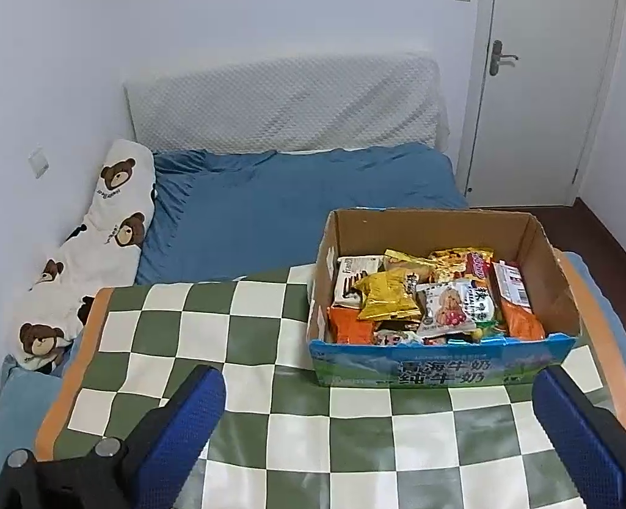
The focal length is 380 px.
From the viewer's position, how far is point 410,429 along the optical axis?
0.405 metres

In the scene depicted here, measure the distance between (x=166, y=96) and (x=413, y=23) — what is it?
3.649 feet

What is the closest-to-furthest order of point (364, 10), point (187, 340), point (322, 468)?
point (322, 468) < point (187, 340) < point (364, 10)

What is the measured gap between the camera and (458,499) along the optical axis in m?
0.334

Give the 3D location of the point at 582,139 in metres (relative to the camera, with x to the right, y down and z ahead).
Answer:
(1.470, -0.657, 1.628)

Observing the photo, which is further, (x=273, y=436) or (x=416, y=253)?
(x=416, y=253)

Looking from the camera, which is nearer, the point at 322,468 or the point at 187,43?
the point at 322,468

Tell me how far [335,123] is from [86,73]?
109.6 centimetres

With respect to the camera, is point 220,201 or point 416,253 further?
point 220,201

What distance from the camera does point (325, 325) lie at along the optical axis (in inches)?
19.14

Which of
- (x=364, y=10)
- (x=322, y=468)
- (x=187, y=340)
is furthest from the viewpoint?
(x=364, y=10)

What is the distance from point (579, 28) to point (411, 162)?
1.135m

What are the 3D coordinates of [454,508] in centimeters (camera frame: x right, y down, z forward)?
(14.5, 28.5, 32.7)

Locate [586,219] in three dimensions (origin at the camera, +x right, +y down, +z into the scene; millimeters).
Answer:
(1613, -218, 1803)

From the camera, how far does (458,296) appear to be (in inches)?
18.59

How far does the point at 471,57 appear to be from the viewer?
1389 mm

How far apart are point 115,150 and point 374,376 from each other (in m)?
1.445

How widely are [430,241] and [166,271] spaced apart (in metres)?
0.865

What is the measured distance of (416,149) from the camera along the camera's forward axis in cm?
152.4

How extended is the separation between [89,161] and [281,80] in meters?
0.858

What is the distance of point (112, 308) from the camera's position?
56.7cm

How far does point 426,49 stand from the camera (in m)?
1.386

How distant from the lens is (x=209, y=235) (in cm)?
122.8
